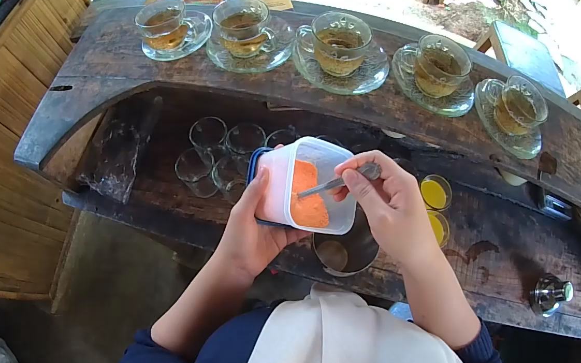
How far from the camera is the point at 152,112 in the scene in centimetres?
56.7

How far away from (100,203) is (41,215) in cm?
86.8

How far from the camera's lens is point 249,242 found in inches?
12.78

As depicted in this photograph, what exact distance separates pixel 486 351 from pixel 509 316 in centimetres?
25.8

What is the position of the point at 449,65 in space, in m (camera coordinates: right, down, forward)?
(0.246, -0.182, 0.423)

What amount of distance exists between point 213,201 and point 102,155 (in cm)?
22.7

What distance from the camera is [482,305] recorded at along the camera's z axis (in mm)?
461

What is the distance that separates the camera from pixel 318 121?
605 mm

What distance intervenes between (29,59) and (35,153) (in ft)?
2.634

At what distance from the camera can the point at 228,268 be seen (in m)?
0.326

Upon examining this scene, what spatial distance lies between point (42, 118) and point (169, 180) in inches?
10.79

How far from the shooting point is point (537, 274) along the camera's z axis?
18.86 inches

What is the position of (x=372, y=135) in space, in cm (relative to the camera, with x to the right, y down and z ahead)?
(15.7, -8.9, 58.9)

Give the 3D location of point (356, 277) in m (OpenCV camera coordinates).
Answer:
(0.106, 0.149, 0.478)

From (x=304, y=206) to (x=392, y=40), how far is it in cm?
33.1

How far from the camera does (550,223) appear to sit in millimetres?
520

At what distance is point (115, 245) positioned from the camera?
1.313m

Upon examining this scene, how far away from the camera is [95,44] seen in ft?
1.622
